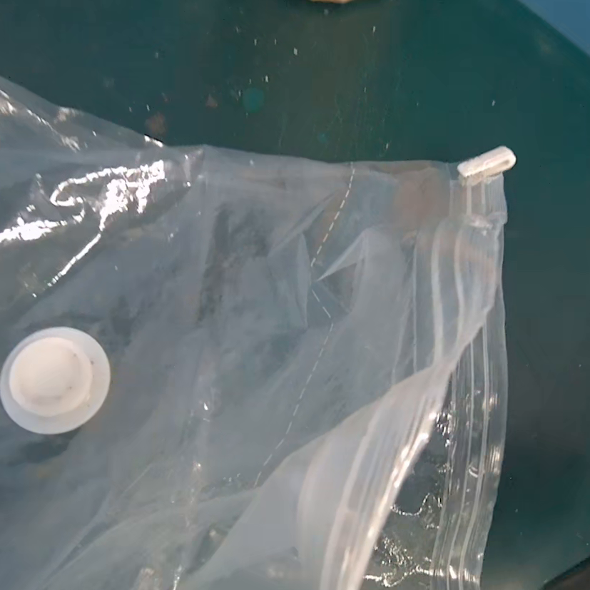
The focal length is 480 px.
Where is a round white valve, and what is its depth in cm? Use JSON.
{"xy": [54, 376], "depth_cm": 24.9}
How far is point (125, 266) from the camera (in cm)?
27.4
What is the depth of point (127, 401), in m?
0.257
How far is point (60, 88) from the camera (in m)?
0.296
